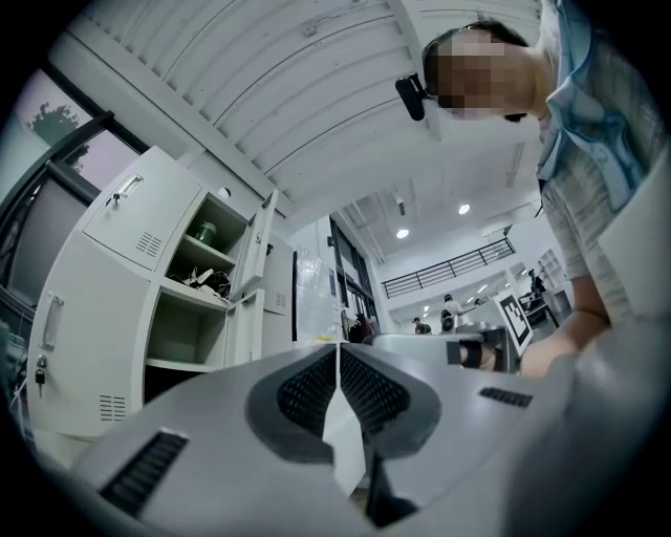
[INFO] distance from camera to the point at (x=388, y=217): 4.87 meters
[INFO] the point at (x=284, y=162) z distance from camera: 1.40 meters
[INFO] the point at (x=423, y=177) camera distance: 3.53 meters
[INFO] line length the point at (x=355, y=167) to the point at (x=388, y=217): 3.70 meters
[INFO] the point at (x=232, y=246) observed depth: 0.73 meters
[INFO] the point at (x=355, y=167) z-depth: 1.53 meters
